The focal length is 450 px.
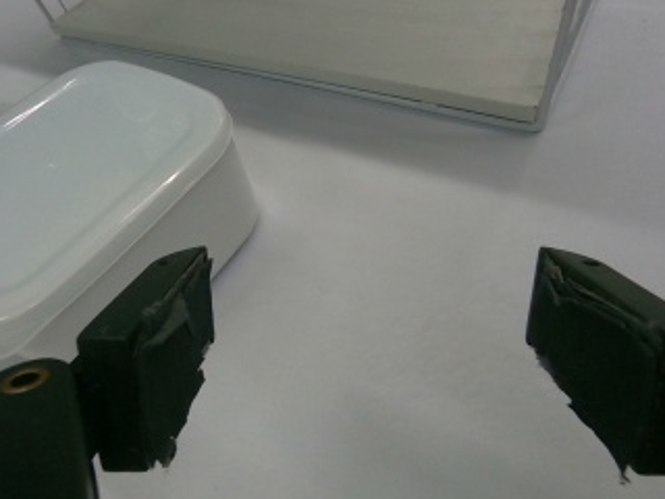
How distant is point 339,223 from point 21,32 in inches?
15.01

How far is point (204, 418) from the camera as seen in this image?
0.572ft

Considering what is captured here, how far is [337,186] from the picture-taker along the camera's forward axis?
23.0 cm

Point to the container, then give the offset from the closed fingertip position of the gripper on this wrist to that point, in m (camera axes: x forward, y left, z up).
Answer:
(48, 188), offset (0.057, 0.116, 0.032)

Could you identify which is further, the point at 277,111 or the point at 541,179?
the point at 277,111

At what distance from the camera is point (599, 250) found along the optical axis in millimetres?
185

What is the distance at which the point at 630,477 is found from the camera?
0.453 ft

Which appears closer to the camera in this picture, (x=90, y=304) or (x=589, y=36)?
(x=90, y=304)

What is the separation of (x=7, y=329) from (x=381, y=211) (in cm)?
15.3

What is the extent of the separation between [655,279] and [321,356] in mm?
134

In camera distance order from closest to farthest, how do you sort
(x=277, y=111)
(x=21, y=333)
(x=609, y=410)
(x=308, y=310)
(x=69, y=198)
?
1. (x=609, y=410)
2. (x=21, y=333)
3. (x=69, y=198)
4. (x=308, y=310)
5. (x=277, y=111)

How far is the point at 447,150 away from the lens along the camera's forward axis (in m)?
0.23

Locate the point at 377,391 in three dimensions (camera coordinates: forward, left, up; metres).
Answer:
(0.169, -0.017, -0.053)

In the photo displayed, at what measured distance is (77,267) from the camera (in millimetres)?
143

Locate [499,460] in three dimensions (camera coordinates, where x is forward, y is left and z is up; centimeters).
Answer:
(14.9, -5.6, -7.0)

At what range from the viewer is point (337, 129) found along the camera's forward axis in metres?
0.25

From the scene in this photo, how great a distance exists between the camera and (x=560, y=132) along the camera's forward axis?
224 millimetres
